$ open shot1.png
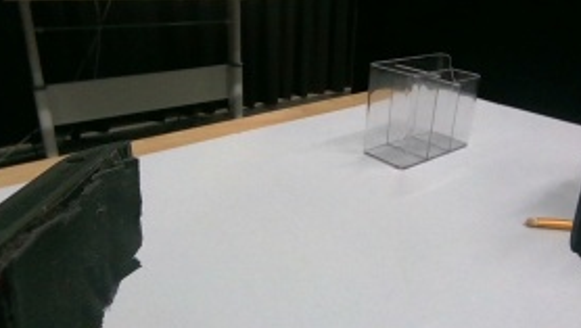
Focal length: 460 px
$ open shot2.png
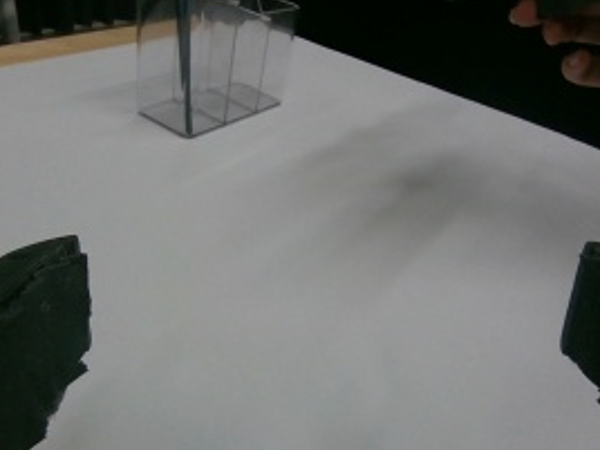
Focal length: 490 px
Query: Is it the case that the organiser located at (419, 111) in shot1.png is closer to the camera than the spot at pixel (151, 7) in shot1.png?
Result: yes
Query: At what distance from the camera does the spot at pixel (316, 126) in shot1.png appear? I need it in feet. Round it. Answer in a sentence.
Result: Looking through the camera, the spot at pixel (316, 126) in shot1.png is about 2 feet away.
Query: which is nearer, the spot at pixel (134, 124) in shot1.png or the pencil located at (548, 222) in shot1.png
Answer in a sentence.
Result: Of the two, the spot at pixel (134, 124) in shot1.png and the pencil located at (548, 222) in shot1.png, the one nearest the camera is the pencil located at (548, 222) in shot1.png.
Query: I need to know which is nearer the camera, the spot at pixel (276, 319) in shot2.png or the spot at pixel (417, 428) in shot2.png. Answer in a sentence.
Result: Of the spot at pixel (276, 319) in shot2.png and the spot at pixel (417, 428) in shot2.png, the camera is closer to the spot at pixel (417, 428) in shot2.png.
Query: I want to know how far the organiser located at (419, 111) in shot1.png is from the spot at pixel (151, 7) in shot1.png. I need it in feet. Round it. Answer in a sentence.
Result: The vector from the organiser located at (419, 111) in shot1.png to the spot at pixel (151, 7) in shot1.png has a length of 7 feet.
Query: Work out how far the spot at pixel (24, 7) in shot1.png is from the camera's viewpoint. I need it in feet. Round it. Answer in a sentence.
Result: Looking through the camera, the spot at pixel (24, 7) in shot1.png is about 5 feet away.
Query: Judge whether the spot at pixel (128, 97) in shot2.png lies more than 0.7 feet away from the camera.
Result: yes
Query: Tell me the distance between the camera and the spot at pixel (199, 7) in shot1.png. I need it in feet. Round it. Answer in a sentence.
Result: The distance from the camera to the spot at pixel (199, 7) in shot1.png comes out to 8 feet.
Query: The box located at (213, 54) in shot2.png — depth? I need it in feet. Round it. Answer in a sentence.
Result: The distance from the camera to the box located at (213, 54) in shot2.png is 1 foot.
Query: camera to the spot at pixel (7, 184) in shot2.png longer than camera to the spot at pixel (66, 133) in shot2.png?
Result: no
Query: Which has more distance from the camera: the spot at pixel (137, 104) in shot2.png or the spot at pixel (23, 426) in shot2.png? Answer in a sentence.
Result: Seen from the camera, of the spot at pixel (23, 426) in shot2.png and the spot at pixel (137, 104) in shot2.png the further one is the spot at pixel (137, 104) in shot2.png.
